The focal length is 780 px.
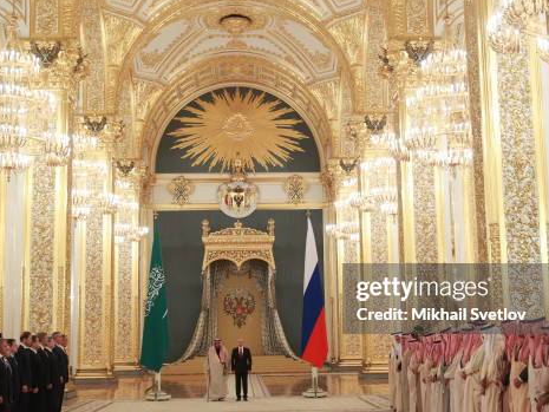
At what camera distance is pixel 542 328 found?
712 cm

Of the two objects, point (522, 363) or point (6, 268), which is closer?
point (522, 363)

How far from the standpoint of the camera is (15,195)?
1637 cm

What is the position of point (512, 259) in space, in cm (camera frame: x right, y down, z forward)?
(280, 62, 908)

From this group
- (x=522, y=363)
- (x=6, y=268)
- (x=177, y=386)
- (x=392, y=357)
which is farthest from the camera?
(x=177, y=386)

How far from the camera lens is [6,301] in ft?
52.1

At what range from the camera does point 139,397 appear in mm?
16806

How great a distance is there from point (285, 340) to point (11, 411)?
56.4 feet

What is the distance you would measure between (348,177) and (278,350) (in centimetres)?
663

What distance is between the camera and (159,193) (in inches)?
1120

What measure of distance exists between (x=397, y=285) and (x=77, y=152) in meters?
7.89

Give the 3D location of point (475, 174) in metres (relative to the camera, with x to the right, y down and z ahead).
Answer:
(2.55, -0.41, 9.87)

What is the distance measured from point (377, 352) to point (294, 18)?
30.4 ft

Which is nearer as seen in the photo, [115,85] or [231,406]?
[231,406]

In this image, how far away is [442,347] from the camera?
10.2 metres

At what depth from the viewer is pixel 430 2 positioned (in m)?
14.7

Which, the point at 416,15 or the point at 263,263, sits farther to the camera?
the point at 263,263

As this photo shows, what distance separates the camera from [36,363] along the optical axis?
1057 centimetres

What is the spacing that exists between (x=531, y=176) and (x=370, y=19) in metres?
11.4

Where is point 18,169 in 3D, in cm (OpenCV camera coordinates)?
(-400, -57, 1214)

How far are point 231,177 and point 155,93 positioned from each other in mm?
4239

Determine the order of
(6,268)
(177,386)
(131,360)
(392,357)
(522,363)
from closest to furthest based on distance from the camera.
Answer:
1. (522,363)
2. (392,357)
3. (6,268)
4. (177,386)
5. (131,360)

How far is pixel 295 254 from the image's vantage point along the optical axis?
27.8 meters
